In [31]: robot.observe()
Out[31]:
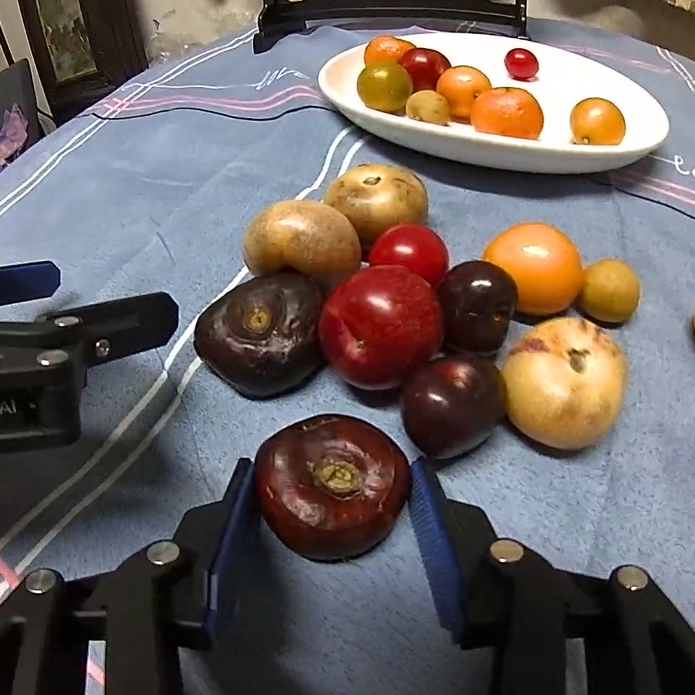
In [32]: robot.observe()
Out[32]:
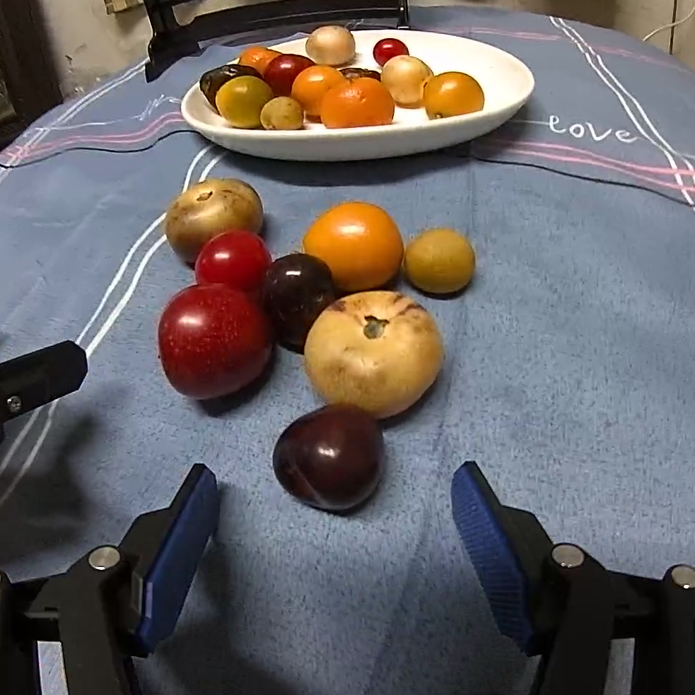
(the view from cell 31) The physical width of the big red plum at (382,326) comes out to 3.8 cm.
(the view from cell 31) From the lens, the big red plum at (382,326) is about 11.9 cm away.
